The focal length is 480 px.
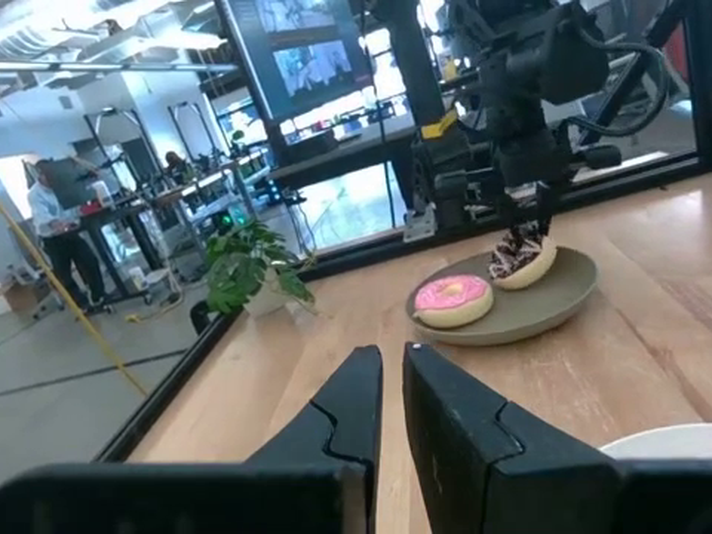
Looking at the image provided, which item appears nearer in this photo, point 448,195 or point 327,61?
point 448,195

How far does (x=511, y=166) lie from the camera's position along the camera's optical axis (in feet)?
1.483

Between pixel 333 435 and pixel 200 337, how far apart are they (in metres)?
0.671

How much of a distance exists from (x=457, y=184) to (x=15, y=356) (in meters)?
4.524

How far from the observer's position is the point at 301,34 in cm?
133.9

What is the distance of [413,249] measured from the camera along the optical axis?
77.8cm

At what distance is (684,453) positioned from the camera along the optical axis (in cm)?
26.2

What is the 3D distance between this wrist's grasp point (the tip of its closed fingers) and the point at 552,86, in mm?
370

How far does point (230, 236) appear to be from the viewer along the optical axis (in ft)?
2.344

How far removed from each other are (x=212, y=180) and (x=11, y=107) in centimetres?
209.1

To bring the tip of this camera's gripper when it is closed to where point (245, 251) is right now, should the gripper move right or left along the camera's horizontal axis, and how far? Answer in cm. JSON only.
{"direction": "left", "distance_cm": 17.1}

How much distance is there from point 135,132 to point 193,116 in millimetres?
616

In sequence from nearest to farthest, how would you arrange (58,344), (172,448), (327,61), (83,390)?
(172,448) < (327,61) < (83,390) < (58,344)

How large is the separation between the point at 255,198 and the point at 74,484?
173.71 inches

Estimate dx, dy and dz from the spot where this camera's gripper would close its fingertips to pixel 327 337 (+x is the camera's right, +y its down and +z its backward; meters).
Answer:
(-0.043, 0.066, -0.480)

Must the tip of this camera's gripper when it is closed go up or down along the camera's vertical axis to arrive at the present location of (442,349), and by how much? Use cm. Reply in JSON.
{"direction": "down", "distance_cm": 6.0}

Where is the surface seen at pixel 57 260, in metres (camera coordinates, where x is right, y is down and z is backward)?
(-2.462, -0.055, -3.855)

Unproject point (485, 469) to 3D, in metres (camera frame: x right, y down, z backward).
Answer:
(0.016, 0.026, -0.061)

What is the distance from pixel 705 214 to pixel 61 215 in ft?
13.843

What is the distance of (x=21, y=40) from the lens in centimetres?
401.5

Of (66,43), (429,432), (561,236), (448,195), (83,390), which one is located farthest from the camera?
(66,43)

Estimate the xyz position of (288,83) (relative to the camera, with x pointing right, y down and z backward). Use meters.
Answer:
(-0.181, -0.489, -1.280)

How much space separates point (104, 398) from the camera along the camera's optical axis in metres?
2.561

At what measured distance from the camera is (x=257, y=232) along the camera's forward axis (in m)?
0.734

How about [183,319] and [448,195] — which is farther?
[183,319]

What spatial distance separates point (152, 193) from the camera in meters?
4.084

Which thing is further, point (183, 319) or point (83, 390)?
point (183, 319)
